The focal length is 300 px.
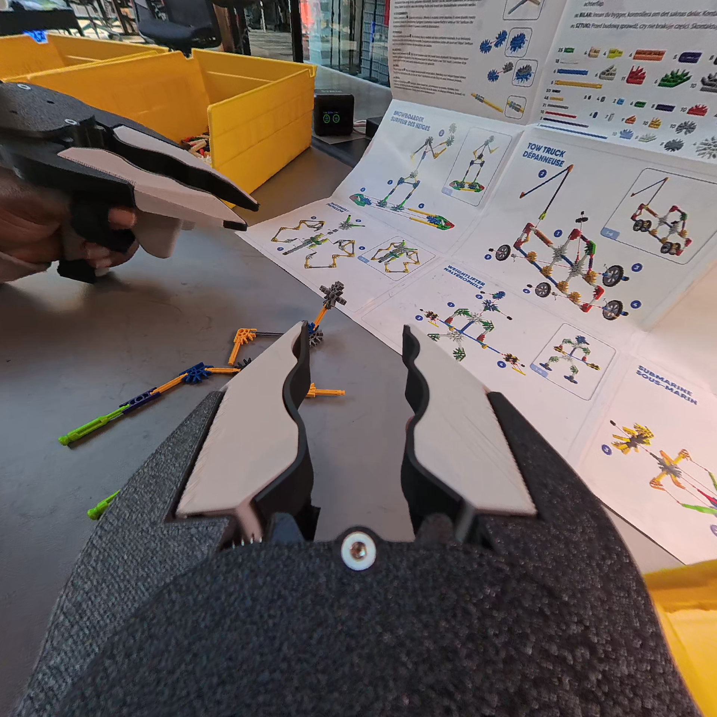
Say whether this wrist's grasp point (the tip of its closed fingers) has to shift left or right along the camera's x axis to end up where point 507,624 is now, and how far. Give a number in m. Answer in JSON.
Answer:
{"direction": "right", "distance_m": 0.022}

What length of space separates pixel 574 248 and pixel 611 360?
0.110 metres

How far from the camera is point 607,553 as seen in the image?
0.181 ft

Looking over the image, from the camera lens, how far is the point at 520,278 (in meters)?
0.304

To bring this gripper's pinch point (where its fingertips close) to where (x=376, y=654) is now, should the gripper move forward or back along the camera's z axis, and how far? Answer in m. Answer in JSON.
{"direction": "back", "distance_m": 0.112}

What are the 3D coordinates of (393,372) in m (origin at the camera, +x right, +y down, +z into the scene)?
(0.026, 0.011, 0.227)

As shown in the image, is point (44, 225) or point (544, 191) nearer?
point (44, 225)

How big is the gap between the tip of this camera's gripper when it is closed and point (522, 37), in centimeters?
31.5

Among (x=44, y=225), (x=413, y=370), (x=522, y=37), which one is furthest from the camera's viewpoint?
(x=522, y=37)

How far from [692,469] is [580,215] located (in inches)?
8.55

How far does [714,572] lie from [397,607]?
10.8 centimetres

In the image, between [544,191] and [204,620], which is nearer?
[204,620]

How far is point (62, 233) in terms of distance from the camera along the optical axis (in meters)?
0.222

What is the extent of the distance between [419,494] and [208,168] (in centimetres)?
26.0

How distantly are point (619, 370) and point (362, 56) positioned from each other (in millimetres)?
6188

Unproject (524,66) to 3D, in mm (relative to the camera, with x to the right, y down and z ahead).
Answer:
(147, -259, 267)

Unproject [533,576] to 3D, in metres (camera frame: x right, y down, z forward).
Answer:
(0.028, 0.035, 0.049)

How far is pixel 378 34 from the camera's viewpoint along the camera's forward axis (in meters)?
4.165

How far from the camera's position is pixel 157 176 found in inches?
7.53

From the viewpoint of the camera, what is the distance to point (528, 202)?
0.299 m

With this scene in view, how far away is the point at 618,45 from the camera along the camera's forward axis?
0.731 ft

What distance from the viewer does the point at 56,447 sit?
17.7 cm

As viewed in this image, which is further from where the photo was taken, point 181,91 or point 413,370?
point 181,91

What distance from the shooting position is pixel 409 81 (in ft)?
1.154

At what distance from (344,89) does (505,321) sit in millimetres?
5236

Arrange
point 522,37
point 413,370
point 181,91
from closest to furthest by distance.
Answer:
point 413,370 < point 522,37 < point 181,91

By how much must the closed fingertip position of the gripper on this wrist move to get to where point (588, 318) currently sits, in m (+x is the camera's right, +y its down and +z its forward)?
(0.210, -0.022, 0.122)
